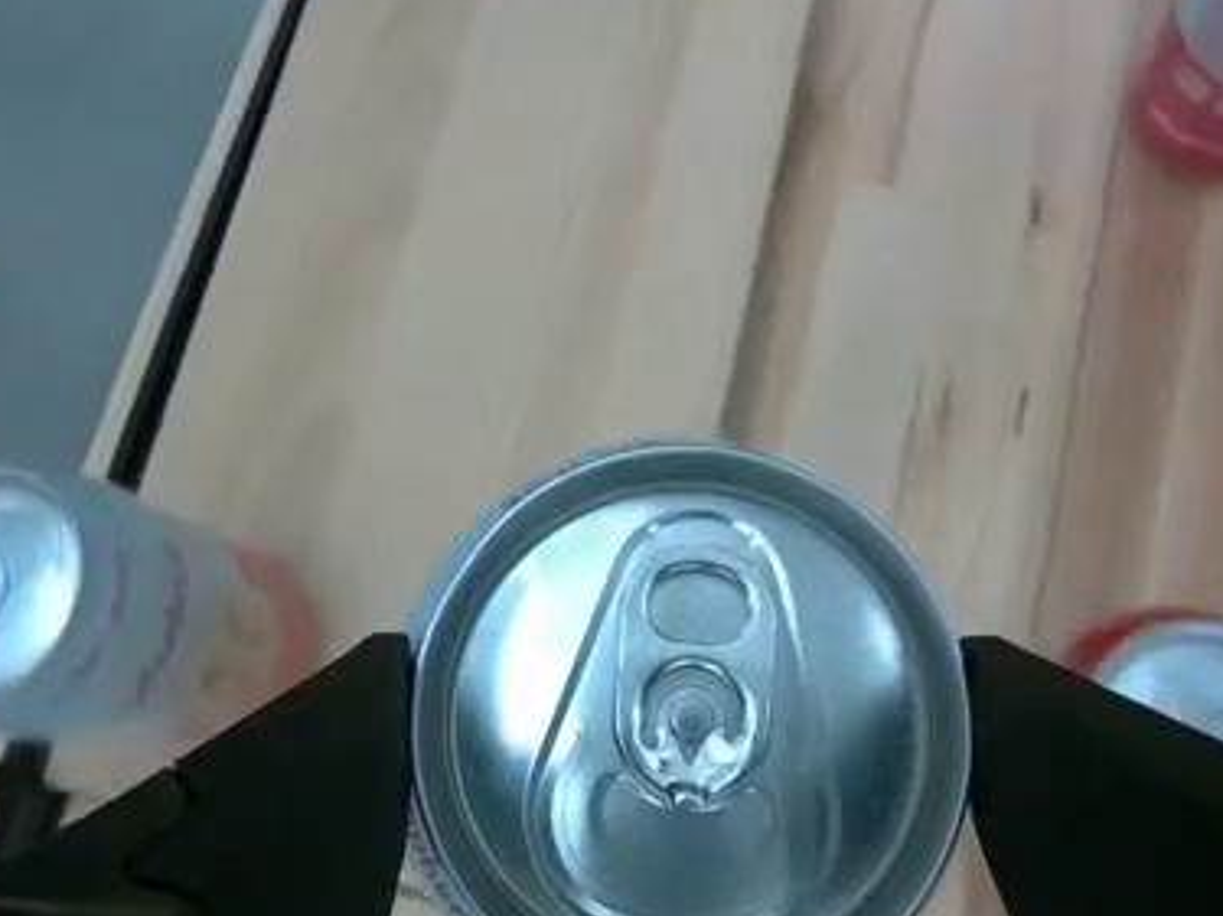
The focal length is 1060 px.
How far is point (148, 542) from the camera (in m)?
0.26
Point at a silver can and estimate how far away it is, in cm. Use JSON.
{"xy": [70, 620], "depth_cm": 23.2}
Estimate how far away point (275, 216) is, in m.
0.40
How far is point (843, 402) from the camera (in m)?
0.39
